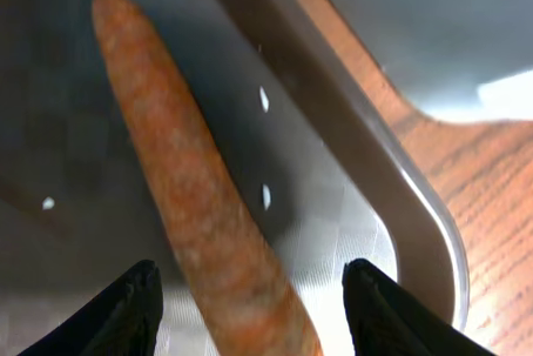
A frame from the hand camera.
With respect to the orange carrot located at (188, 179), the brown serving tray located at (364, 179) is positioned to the right in the frame.
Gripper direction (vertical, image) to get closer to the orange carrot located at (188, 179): up.
